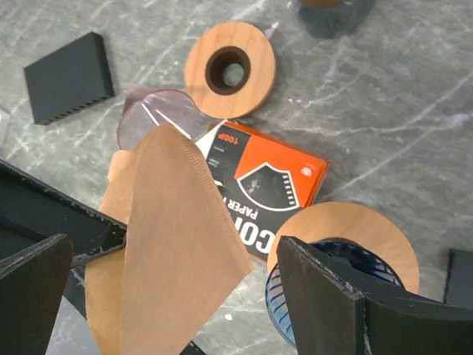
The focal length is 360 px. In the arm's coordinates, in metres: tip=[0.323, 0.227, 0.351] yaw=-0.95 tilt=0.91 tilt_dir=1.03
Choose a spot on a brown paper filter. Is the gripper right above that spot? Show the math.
Brown paper filter: at (160, 284)
Going straight down, the gripper lands at: (302, 200)
Offset right in the picture ≈ -0.017 m
Offset up in the picture ≈ -0.024 m
Picture right, in the arm's axes = (cos(yaw), sin(yaw)) = (cos(-0.95), sin(-0.95)) = (0.582, -0.813)
Picture up, in the arm's axes = (-sin(yaw), cos(yaw)) = (0.813, 0.582)
Move = offset right · picture right + offset up · picture up = -0.017 · (0.582, -0.813) + (-0.024) · (0.813, 0.582) = (-0.029, 0.000) m
New position = tip + move = (0.323, 0.227) + (-0.029, 0.000) = (0.294, 0.227) m
Length of the move = √((-0.029)² + 0.000²) = 0.029 m
Lined up (within 0.02 m)? 0.029 ≥ 0.02, so no
